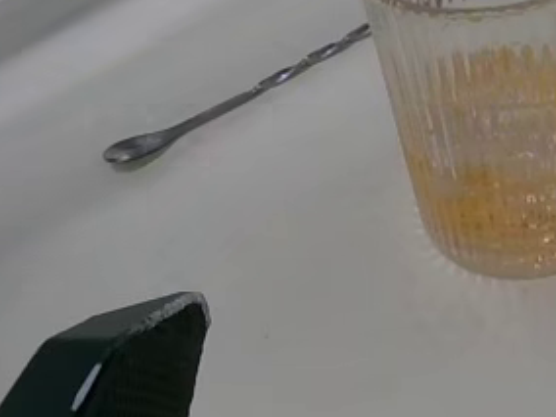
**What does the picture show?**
A pale surface holds a slim twisted-handled spoon and a clear ribbed cup, with a dark gripper finger in the corner.

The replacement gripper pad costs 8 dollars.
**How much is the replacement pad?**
8 dollars

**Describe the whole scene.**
A thin metal spoon with a twisted handle lies on a pale, smooth surface. To the right is a clear ribbed cup with some amber-coloured contents, partly cut off by the edge of the photo. A dark gripper finger with a worn tip reaches in from the lower left.

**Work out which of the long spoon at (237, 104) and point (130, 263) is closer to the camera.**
point (130, 263)

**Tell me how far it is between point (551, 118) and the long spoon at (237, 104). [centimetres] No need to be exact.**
16

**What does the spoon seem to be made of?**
Shiny metal

